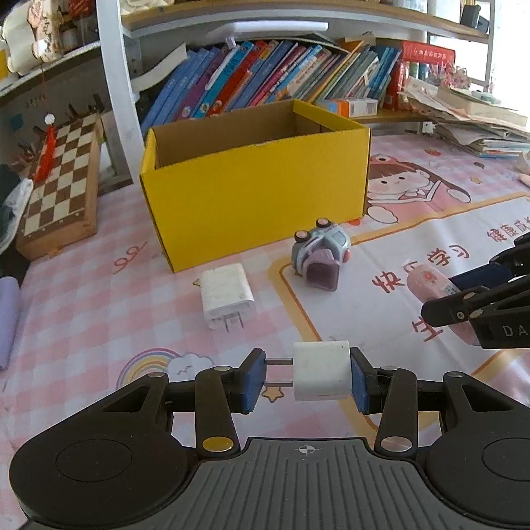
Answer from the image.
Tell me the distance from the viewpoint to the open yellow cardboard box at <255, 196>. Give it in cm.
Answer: 29.2 centimetres
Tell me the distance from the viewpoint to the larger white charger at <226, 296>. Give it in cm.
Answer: 24.9 centimetres
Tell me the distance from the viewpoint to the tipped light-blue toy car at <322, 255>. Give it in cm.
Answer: 27.2 centimetres
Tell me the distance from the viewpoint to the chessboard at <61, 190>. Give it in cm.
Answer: 34.7 centimetres
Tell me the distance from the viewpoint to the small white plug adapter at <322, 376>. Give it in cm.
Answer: 13.0 centimetres
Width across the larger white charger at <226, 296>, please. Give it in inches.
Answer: 1.7 inches
